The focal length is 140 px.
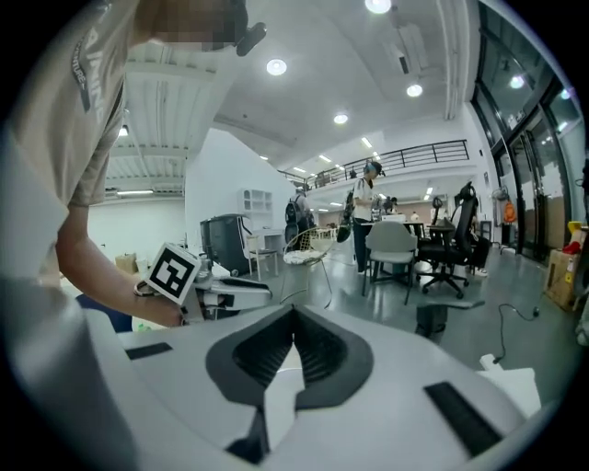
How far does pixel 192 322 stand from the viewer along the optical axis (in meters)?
0.15

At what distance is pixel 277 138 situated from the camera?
6.21 meters

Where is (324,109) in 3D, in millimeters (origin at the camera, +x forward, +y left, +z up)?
(4340, -1098, 5077)

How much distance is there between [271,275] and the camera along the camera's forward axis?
2306mm

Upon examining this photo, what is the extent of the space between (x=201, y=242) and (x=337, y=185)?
18.263ft

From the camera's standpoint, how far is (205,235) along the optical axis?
2323 mm

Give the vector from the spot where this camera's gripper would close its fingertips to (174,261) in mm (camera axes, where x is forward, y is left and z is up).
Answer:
(37, 151, 20)

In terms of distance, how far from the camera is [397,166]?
4484 mm

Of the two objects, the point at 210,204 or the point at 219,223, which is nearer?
the point at 219,223

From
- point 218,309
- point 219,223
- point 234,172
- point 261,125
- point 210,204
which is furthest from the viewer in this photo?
point 261,125

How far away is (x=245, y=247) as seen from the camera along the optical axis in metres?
2.37

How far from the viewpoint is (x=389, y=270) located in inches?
70.84

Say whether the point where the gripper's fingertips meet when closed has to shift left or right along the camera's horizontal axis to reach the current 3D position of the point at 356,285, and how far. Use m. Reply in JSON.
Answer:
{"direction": "right", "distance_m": 0.769}

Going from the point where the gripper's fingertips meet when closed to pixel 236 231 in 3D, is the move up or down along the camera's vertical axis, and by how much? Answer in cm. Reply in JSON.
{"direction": "up", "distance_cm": 13.2}

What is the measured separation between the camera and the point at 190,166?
203.2 centimetres

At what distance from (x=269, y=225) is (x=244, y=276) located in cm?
207.7

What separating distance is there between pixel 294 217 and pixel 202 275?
9.045 ft

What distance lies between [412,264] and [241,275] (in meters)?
2.39

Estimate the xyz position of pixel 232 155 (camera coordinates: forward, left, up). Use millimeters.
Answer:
(3141, 1682, 2094)

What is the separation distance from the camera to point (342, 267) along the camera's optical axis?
2.43 metres

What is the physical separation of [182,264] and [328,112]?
6864mm

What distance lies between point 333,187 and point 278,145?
3.83m

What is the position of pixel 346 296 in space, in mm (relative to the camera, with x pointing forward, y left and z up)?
(1401, -542, -664)

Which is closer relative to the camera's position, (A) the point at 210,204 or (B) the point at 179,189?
(A) the point at 210,204

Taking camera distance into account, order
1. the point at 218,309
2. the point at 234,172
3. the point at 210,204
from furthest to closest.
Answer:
the point at 234,172
the point at 210,204
the point at 218,309

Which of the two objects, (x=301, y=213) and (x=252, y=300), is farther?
(x=301, y=213)

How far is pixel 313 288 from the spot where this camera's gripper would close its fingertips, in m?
1.72
